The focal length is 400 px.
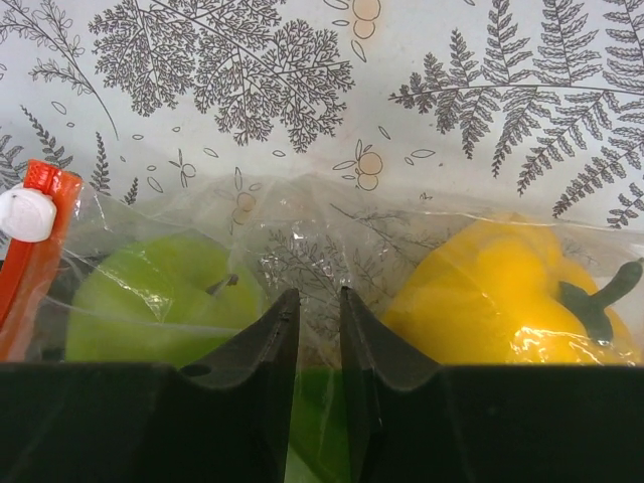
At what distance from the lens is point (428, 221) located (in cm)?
17.1

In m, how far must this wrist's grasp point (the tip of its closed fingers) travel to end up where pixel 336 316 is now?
0.045

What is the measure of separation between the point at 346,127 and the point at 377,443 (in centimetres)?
13.3

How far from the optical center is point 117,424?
3.1cm

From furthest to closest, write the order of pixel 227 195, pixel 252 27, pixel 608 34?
pixel 227 195, pixel 252 27, pixel 608 34

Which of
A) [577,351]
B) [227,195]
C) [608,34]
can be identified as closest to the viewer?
[577,351]

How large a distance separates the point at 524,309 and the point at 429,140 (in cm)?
8.1

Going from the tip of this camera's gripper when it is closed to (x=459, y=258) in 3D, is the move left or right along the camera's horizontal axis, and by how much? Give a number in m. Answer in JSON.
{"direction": "right", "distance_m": 0.046}

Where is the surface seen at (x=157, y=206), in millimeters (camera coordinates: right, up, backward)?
(-82, 20, -197)

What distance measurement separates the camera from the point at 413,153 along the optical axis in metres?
0.163

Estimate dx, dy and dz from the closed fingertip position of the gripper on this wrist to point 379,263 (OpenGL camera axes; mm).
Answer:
(28, 11, -33)

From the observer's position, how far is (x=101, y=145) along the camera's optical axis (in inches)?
7.59

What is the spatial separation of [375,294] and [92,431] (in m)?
0.162

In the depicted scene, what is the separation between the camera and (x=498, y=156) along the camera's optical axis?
0.157 meters

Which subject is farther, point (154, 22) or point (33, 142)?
point (33, 142)

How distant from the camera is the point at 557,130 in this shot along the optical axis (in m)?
0.149

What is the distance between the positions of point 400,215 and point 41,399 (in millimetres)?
154

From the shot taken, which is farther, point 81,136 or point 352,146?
point 81,136

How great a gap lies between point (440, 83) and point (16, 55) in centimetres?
19.7

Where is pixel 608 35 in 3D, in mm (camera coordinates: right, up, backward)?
(100, 74, -137)

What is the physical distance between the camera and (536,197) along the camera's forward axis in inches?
6.25

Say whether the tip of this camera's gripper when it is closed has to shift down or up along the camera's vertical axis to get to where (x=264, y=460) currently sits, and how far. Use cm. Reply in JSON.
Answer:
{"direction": "down", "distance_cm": 1.8}

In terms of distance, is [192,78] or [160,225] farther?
[160,225]

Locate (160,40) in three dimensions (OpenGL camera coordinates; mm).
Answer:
(-70, 89, -170)

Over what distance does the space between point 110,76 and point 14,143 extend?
0.231ft

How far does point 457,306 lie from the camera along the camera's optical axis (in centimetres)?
11.7

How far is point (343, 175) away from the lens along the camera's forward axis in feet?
0.566
